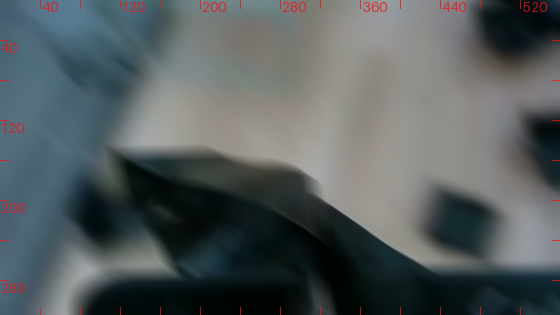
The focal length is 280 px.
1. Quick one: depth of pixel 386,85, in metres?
0.354 m
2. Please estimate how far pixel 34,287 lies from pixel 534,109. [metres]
0.629 m
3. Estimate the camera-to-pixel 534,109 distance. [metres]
0.319 m
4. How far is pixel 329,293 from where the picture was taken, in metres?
0.084 m
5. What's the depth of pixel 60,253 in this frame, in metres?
0.357 m
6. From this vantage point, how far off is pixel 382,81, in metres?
0.356 m
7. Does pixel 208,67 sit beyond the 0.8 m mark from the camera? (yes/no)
No
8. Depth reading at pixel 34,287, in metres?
0.344 m
